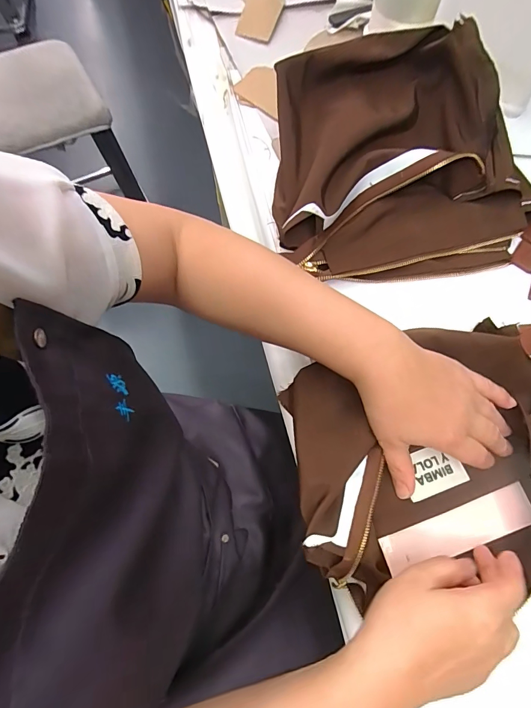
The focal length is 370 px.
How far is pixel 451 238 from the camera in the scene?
41.8 centimetres

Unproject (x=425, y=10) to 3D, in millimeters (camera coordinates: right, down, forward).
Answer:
(210, -448, 505)

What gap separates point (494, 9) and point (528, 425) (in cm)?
47.4

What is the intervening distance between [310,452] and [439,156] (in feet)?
1.091

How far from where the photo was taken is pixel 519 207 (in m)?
0.419

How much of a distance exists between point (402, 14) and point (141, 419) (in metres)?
0.626

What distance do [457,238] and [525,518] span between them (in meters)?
0.295

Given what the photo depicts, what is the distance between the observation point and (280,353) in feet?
1.533

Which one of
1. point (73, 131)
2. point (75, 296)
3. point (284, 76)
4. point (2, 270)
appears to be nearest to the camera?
point (2, 270)

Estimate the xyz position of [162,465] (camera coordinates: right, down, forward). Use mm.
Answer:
(-84, 91, 301)

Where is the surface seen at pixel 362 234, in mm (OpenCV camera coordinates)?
(107, -130, 412)

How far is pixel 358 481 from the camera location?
1.053 ft

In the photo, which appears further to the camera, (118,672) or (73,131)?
(73,131)

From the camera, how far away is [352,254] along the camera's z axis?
405 mm

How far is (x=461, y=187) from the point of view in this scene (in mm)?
433

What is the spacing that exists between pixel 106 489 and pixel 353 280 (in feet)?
1.002

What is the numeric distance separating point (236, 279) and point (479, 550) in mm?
312

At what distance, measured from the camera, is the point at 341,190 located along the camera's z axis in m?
0.388

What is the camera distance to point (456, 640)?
0.225m

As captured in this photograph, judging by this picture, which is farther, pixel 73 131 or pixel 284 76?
pixel 73 131

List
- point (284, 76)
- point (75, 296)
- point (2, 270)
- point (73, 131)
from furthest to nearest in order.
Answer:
point (73, 131) > point (284, 76) > point (75, 296) > point (2, 270)

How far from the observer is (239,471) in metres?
0.513

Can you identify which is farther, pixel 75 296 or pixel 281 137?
pixel 281 137
